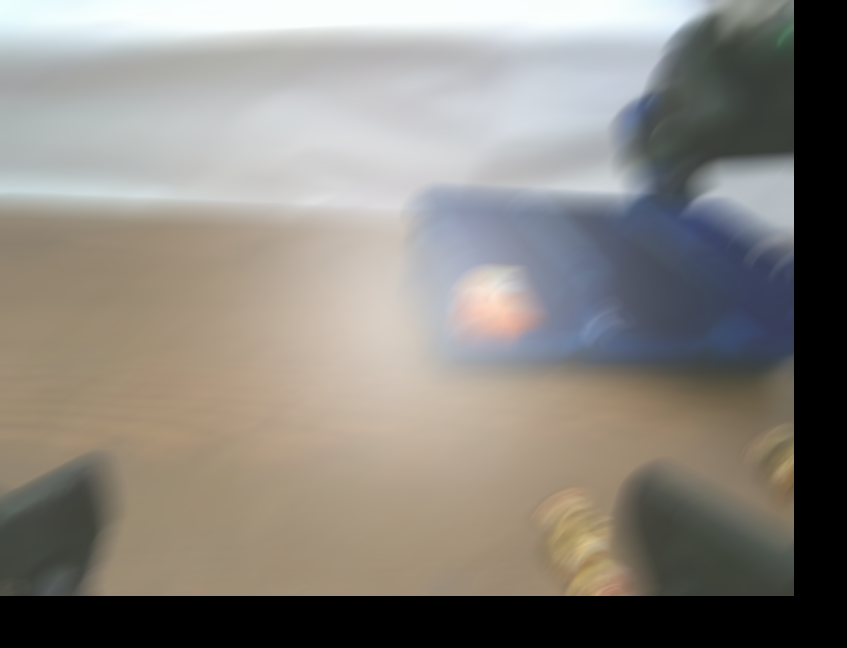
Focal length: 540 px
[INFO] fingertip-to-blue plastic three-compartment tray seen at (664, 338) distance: 41 cm
